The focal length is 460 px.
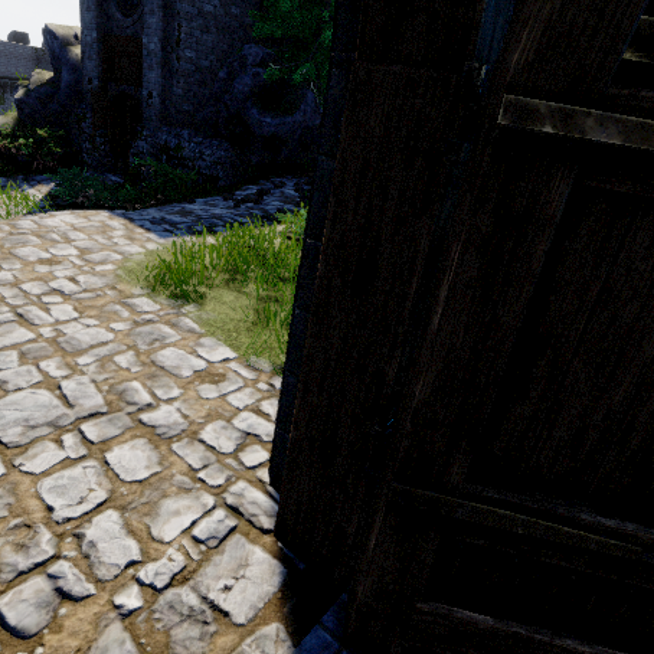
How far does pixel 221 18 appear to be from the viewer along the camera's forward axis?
1352 cm

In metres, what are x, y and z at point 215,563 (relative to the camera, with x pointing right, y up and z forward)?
(-0.53, -1.10, 2.23)

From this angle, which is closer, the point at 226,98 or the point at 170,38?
the point at 226,98

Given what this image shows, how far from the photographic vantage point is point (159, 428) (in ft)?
9.73

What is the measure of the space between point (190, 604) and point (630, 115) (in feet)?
7.67

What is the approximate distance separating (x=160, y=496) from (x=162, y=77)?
570 inches

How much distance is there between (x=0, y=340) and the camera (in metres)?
3.54

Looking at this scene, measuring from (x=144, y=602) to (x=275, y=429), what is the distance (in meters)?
0.97

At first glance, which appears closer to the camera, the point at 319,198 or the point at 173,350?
the point at 319,198

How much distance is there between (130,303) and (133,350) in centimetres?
96

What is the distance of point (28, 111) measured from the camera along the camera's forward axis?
637 inches

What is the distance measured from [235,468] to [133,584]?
81cm

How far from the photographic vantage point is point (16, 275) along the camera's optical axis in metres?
4.55

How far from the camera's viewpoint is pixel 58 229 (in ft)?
19.4

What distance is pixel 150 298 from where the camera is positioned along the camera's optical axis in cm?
464

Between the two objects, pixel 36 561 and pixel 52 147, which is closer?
pixel 36 561

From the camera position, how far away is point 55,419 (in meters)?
2.89

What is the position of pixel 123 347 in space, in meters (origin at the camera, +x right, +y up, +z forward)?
(-1.65, -0.16, 3.72)

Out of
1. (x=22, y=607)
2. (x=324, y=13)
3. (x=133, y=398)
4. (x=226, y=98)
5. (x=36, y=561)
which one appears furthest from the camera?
(x=324, y=13)

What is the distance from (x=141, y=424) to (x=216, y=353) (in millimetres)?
1023

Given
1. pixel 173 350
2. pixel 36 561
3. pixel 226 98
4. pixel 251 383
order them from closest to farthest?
pixel 36 561, pixel 251 383, pixel 173 350, pixel 226 98

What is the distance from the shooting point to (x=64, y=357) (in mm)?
3469

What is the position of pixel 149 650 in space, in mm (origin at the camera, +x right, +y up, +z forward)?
(-695, -1250, 1873)
